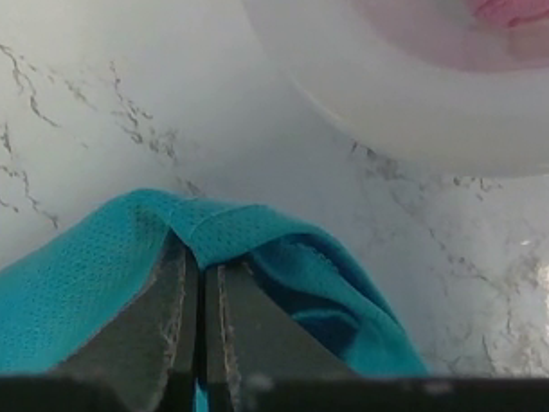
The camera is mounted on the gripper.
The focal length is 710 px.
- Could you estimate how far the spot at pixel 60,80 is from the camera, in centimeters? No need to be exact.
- 23 cm.
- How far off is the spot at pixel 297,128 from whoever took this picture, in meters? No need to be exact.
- 0.21 m.
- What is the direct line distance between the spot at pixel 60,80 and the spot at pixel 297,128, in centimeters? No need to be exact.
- 8 cm.
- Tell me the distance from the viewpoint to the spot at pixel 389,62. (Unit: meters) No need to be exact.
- 0.10 m.
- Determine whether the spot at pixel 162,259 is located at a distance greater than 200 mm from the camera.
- No.
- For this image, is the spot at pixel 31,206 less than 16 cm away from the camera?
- No.
